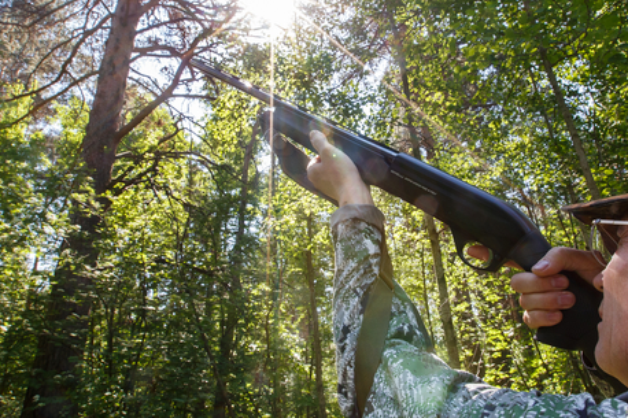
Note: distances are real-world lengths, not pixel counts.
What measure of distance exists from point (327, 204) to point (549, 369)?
15.6 ft

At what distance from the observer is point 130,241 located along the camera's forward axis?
221 inches

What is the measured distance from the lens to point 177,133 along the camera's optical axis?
30.7 feet

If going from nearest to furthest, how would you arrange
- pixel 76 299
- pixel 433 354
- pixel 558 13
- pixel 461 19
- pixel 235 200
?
1. pixel 433 354
2. pixel 558 13
3. pixel 461 19
4. pixel 76 299
5. pixel 235 200

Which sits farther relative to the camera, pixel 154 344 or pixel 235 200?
pixel 235 200

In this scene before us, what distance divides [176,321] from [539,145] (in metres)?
5.40

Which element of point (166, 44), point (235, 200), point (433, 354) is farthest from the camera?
point (166, 44)

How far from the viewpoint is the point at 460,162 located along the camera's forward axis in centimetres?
609

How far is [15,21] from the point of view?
352 inches

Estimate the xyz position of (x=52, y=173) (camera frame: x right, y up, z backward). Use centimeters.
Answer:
(-337, 49, -575)

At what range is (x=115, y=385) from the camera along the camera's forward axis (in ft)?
16.1

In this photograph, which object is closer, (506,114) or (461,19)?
(461,19)

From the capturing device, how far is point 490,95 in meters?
4.94

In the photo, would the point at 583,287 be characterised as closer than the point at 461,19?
Yes

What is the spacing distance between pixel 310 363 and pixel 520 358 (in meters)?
6.85

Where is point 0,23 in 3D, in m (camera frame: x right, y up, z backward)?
(-6.08, 3.66, -8.62)

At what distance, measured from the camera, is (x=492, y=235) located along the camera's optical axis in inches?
74.7

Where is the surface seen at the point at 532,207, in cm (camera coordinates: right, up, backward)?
(499, 5, -896)

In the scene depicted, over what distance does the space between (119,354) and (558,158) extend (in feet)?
20.2

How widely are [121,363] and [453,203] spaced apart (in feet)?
15.1

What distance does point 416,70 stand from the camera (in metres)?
6.34

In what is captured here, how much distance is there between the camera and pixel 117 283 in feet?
17.3

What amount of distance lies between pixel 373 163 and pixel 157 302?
4402 mm
